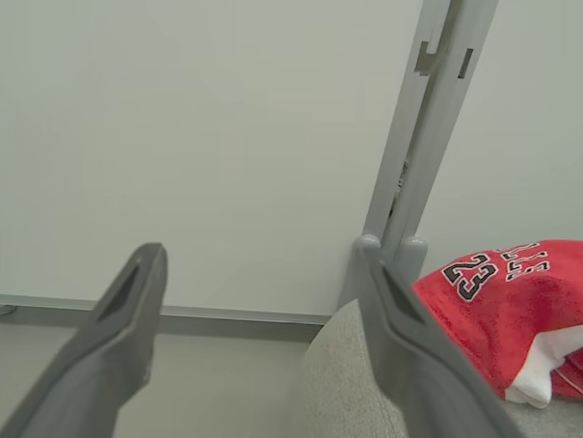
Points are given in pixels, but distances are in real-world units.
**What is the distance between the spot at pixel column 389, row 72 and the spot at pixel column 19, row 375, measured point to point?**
They're about 0.639 m apart.

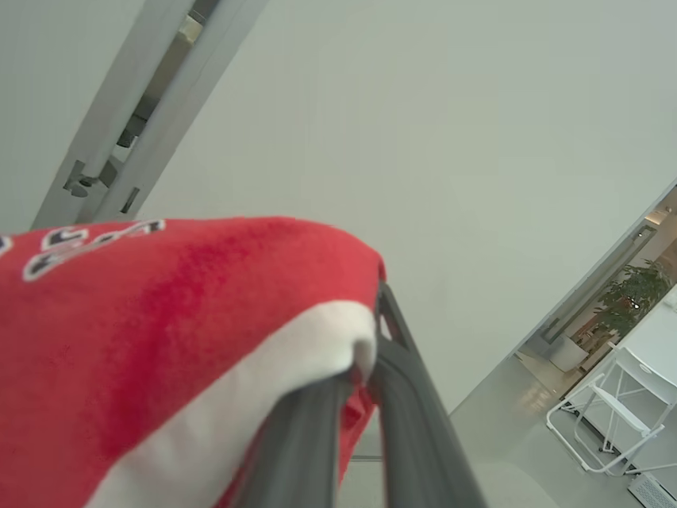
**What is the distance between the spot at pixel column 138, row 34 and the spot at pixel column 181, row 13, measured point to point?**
They're about 0.043 m apart.

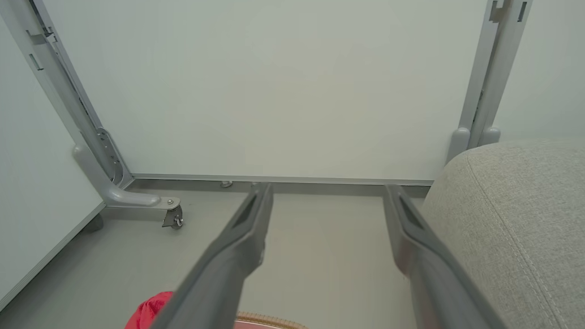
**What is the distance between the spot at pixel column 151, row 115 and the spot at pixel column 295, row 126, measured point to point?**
They're about 0.376 m apart.

